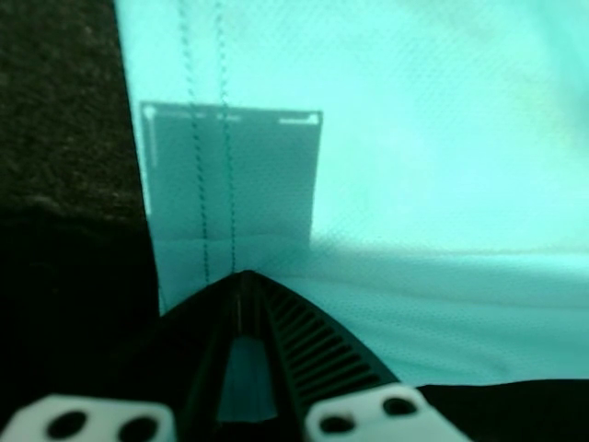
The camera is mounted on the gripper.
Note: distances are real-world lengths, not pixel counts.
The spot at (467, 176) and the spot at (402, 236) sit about 3 cm from each other.
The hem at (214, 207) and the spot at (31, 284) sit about 6 cm from each other.
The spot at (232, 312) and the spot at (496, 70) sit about 10 cm from each other.
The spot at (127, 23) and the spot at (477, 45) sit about 9 cm from each other.
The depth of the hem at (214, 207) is 12 cm.
